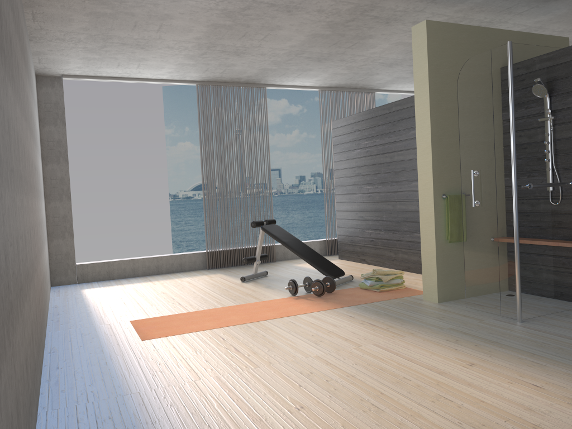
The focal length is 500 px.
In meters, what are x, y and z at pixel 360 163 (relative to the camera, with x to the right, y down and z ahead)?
(1.05, -0.72, 7.02)

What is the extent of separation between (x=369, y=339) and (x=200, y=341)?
1.24 meters

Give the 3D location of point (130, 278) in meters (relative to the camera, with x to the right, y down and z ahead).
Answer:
(-2.17, 0.89, 6.91)

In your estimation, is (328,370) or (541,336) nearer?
(328,370)

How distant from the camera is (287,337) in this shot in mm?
3642

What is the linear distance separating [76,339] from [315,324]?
6.17 feet

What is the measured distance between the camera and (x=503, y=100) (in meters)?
3.69

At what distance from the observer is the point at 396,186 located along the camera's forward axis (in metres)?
6.30

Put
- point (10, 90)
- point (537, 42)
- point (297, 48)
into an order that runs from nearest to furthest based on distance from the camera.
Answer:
1. point (10, 90)
2. point (537, 42)
3. point (297, 48)

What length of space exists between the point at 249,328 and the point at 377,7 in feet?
10.4

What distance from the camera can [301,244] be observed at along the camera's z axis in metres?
5.97

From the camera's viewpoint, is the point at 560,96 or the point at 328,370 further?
the point at 560,96

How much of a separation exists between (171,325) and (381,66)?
4668 mm

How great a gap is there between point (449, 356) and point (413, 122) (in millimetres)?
3531

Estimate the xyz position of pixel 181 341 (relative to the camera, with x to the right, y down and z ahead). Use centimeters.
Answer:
(-78, 94, 369)

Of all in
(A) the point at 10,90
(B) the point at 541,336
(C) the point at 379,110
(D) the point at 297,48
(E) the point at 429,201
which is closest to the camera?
(A) the point at 10,90

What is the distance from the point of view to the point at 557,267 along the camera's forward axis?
3.85 m

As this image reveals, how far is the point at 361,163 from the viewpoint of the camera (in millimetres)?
6996

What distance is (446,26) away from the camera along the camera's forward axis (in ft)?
14.6

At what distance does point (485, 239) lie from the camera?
3.94m

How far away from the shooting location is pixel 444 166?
4.46 m

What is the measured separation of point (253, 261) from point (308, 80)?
3.03 meters

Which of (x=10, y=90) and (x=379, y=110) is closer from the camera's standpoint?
(x=10, y=90)
